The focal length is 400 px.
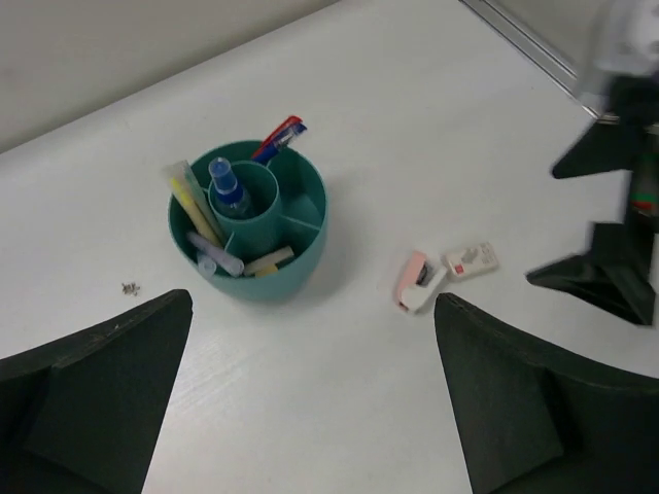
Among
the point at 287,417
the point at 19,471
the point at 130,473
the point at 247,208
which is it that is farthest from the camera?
the point at 287,417

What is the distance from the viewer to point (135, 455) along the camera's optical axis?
0.354ft

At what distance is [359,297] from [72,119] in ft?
1.457

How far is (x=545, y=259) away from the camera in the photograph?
1.492ft

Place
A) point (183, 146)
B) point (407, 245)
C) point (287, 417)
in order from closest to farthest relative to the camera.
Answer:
point (287, 417) → point (407, 245) → point (183, 146)

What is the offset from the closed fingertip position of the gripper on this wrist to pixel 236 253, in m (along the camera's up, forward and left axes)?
(0.017, 0.242, 0.081)

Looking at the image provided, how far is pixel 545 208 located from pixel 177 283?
43.8 centimetres

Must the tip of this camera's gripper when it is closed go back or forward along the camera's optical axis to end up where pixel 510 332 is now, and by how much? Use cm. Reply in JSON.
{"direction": "back", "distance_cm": 4.8}

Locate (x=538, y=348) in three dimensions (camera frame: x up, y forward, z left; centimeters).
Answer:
(-2.2, 9.1, -4.8)

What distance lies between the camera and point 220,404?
395 millimetres

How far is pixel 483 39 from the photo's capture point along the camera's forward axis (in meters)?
0.589

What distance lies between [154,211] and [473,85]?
0.453 meters

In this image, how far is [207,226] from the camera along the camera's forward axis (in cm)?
37.6

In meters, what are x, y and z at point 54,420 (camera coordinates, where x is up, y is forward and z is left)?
(-0.032, 0.076, 0.052)

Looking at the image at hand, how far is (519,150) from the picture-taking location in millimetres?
512

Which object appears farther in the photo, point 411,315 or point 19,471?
point 411,315

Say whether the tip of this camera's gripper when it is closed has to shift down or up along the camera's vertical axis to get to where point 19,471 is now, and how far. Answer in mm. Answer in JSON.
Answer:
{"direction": "down", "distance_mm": 22}

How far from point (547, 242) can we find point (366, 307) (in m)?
0.227

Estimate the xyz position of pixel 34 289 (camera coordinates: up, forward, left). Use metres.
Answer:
(-0.040, 0.439, 0.321)

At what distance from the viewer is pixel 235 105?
0.538 meters

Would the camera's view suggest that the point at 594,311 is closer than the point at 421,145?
Yes

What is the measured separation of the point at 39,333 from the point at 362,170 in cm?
40.4

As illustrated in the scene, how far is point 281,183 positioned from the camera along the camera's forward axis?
44.1 centimetres

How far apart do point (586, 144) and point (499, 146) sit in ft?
0.814

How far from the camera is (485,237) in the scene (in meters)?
0.466

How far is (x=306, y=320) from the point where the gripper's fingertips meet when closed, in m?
0.284
